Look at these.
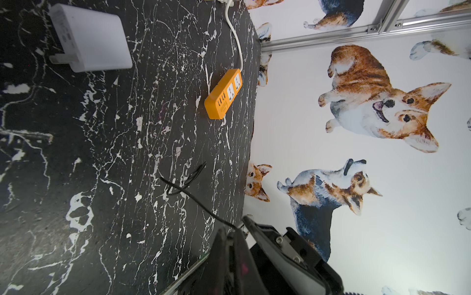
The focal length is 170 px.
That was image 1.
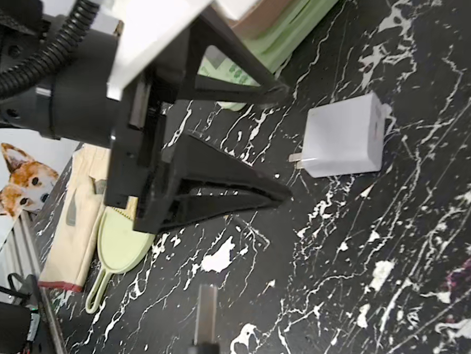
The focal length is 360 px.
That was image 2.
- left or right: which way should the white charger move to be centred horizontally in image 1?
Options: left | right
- right
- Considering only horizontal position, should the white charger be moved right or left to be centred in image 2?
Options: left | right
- left
